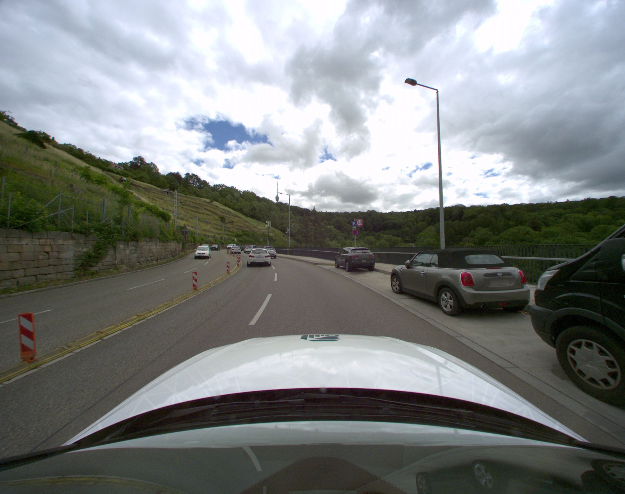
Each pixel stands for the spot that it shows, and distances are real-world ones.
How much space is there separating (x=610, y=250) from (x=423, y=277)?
13.6 feet

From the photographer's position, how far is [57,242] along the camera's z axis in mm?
10299

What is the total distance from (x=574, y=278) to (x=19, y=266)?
50.0ft

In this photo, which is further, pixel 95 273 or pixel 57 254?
pixel 95 273

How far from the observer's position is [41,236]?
31.7ft

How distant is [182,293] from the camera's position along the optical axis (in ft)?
26.5

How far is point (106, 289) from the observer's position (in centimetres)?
932

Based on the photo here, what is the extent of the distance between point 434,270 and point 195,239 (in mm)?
53654

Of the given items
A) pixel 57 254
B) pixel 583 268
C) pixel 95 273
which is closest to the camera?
pixel 583 268

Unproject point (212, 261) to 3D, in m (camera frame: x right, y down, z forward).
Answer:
(-11.41, 1.66, 25.57)

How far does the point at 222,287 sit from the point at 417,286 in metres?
6.99

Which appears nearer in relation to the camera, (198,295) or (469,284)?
(469,284)

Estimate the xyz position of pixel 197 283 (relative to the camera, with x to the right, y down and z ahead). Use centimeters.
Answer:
(-529, 166, 1032)

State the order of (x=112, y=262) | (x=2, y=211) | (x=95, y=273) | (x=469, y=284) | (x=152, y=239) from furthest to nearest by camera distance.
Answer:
(x=152, y=239)
(x=112, y=262)
(x=95, y=273)
(x=2, y=211)
(x=469, y=284)

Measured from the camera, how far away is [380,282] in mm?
9616

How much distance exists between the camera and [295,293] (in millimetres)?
7611

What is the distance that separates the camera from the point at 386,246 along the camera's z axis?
18618mm

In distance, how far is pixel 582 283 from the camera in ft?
7.72

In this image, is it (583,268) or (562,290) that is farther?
(562,290)

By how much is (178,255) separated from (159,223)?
252 inches

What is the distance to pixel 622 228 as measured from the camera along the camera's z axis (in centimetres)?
210

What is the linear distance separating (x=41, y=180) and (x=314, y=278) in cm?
1973

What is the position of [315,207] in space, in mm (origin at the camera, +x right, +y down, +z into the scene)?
(-384, -7789, 47869)
